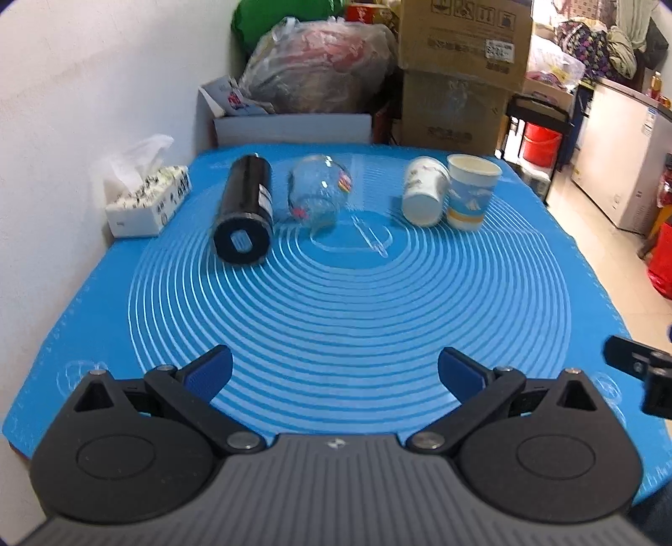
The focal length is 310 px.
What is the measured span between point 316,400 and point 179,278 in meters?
0.210

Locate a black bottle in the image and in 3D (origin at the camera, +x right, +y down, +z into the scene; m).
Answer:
[245, 211], at (-0.093, -0.064, 0.302)

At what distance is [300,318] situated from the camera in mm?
282

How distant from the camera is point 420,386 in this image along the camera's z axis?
0.228 metres

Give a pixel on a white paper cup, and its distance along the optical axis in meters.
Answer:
[423, 190], 0.362 meters

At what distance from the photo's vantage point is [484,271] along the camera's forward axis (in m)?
0.328

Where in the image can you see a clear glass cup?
(316,192)

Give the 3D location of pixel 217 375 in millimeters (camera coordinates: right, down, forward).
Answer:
(-49, 41, 117)

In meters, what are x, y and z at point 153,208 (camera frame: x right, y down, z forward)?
(-0.245, -0.088, 0.359)

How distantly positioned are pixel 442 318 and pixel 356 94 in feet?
1.861

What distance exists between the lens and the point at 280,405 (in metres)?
0.218

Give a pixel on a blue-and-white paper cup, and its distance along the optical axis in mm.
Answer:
[470, 190], 346 mm

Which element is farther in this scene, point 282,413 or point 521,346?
point 521,346

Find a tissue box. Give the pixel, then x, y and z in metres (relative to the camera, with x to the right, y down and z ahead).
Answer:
(144, 198), at (-0.263, -0.103, 0.359)

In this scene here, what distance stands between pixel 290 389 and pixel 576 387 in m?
0.199

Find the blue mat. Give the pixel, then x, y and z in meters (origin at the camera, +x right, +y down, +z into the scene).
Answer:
(349, 302), at (0.011, 0.026, 0.297)

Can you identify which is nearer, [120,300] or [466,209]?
[120,300]

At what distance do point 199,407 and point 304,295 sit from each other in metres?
0.235

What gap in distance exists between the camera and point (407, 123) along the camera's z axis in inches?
25.73

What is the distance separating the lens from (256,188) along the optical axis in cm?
34.5

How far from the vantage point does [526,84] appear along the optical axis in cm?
56.2

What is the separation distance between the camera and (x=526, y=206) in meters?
0.449
